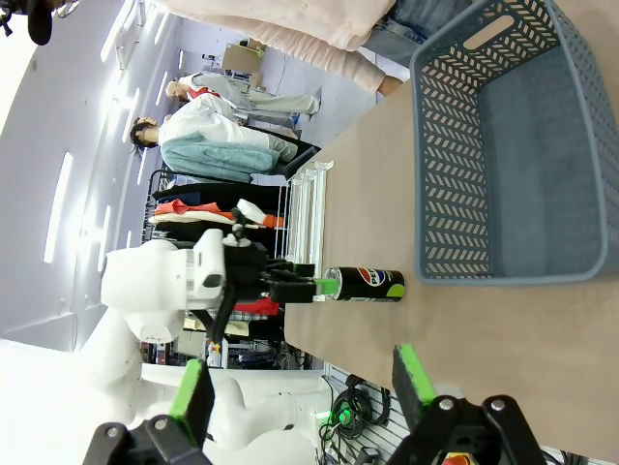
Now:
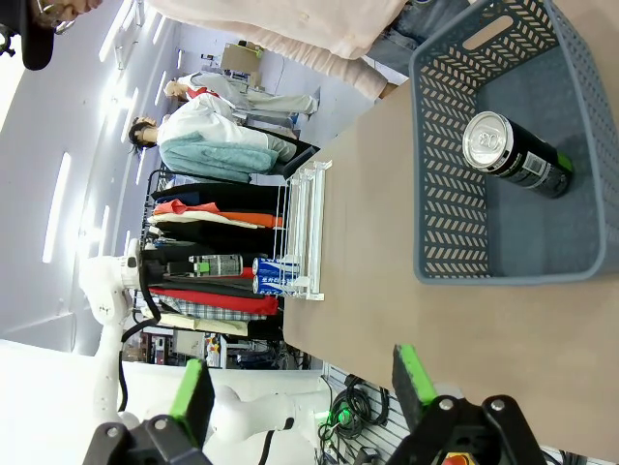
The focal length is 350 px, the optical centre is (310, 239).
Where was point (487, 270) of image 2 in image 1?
[489, 271]
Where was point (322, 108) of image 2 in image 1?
[323, 109]
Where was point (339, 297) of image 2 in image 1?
hidden
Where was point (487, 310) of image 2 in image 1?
[488, 310]
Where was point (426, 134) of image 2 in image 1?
[426, 134]
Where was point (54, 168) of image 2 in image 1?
[55, 168]
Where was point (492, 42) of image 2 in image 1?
[493, 41]
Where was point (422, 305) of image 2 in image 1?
[423, 306]
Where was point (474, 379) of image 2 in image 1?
[475, 379]
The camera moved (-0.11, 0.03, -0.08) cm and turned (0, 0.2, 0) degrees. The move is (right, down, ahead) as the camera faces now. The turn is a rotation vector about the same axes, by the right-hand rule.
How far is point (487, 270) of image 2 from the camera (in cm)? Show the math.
Match in image 1: (489, 271)
Lens distortion: too large to triangulate
Depth by eye ≈ 42.2 cm
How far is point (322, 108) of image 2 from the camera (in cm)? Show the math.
Match in image 1: (323, 109)
Lens distortion: too large to triangulate
Depth by eye ≈ 327.4 cm
